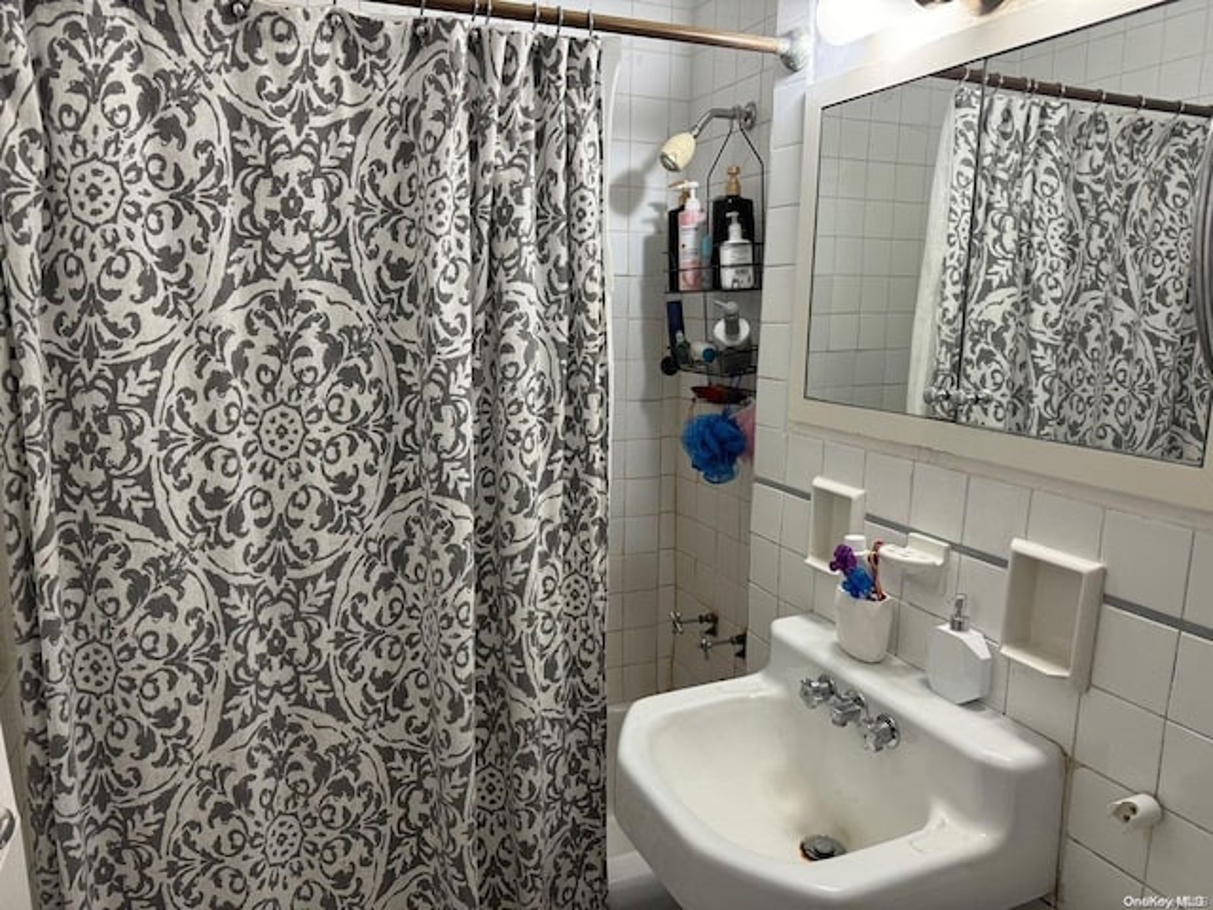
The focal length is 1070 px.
[INFO] measured depth of the soap dispenser at [958, 658]: 155 cm
[INFO] the soap dispenser at [958, 658] to the shower head at [687, 141] dist: 115 cm
[INFO] the toothbrush holder at [863, 626] depth from viewpoint: 167 cm
[INFO] the spot at pixel [1164, 268] or the shower head at [687, 141] nearer camera: the spot at pixel [1164, 268]
